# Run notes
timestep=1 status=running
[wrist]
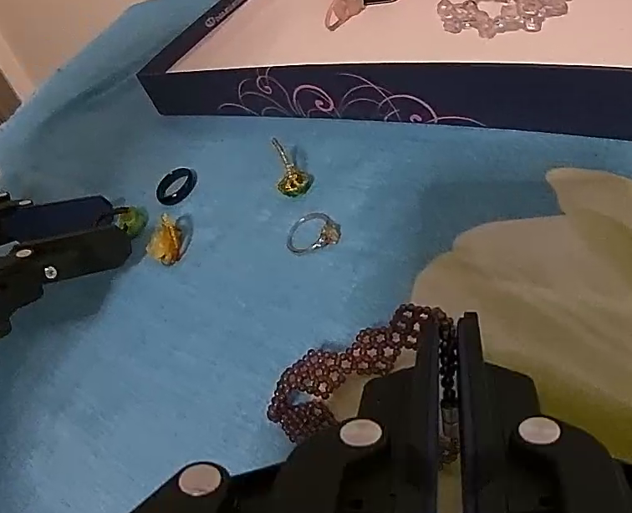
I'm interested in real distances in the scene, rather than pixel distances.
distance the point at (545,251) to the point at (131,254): 18 centimeters
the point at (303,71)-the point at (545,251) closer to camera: The point at (545,251)
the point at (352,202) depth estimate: 19 centimeters
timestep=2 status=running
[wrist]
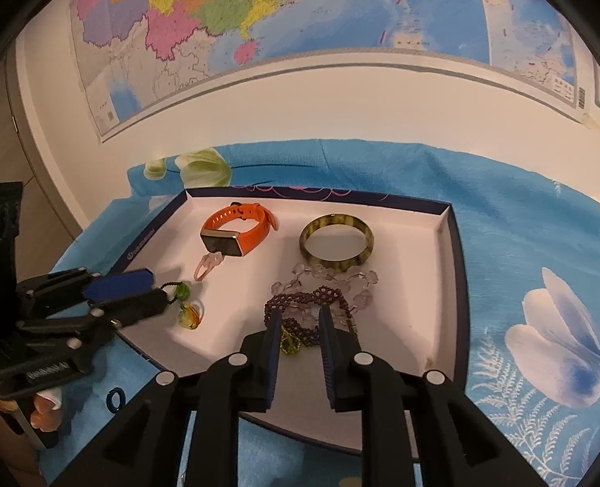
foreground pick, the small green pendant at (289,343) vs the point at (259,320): The small green pendant at (289,343)
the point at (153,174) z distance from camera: 40 centimeters
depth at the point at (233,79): 25 centimeters
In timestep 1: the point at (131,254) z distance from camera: 24 centimeters
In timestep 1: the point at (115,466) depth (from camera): 16 centimeters
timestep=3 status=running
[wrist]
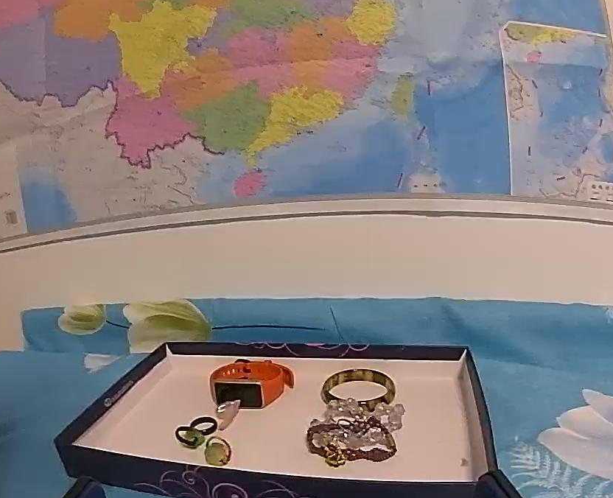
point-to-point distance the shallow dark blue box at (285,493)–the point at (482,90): 41 centimeters
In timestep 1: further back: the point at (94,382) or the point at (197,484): The point at (94,382)
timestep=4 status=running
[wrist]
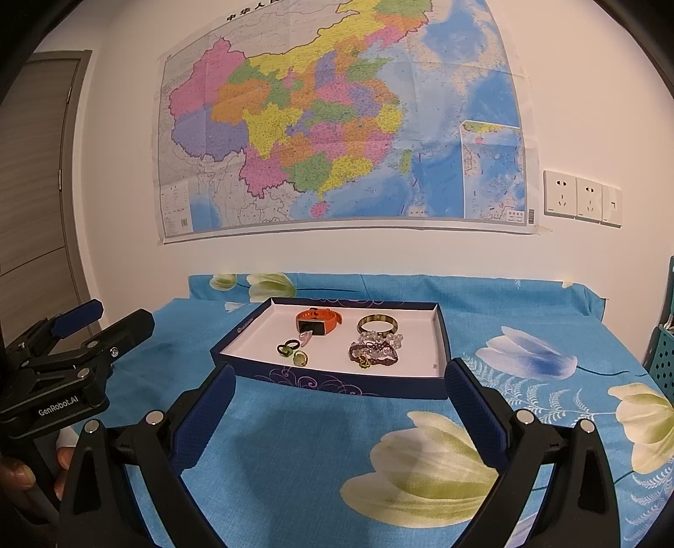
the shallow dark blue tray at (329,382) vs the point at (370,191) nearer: The shallow dark blue tray at (329,382)
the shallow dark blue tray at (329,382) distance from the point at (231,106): 60 centimeters
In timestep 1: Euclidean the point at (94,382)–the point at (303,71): 16 centimeters
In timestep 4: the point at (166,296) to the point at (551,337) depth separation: 41 centimeters
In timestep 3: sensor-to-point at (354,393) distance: 37 centimeters
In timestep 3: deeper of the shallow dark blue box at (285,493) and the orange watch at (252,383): The orange watch
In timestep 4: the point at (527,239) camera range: 40 centimeters
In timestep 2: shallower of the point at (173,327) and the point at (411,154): The point at (173,327)
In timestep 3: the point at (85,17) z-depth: 50 centimeters
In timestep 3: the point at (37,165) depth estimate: 56 centimeters
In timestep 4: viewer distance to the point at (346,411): 25 centimeters
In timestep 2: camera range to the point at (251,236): 20 centimeters
